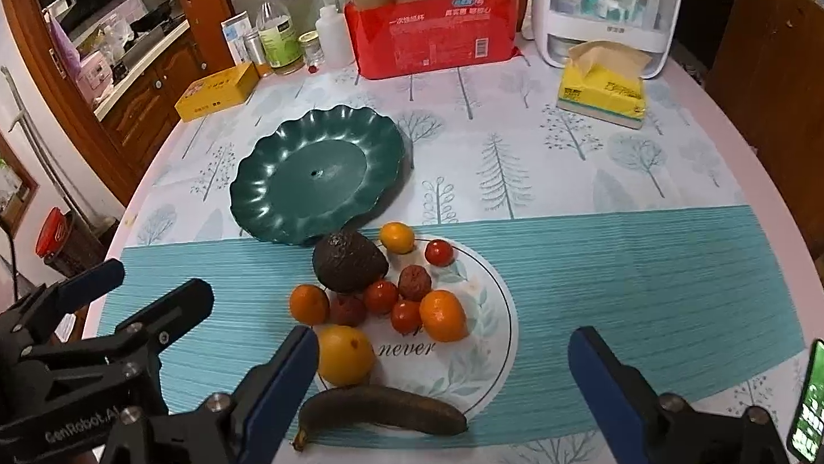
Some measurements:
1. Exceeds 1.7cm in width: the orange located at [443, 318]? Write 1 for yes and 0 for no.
1
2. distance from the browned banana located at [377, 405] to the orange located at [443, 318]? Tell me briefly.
About 8.9cm, straight-line.
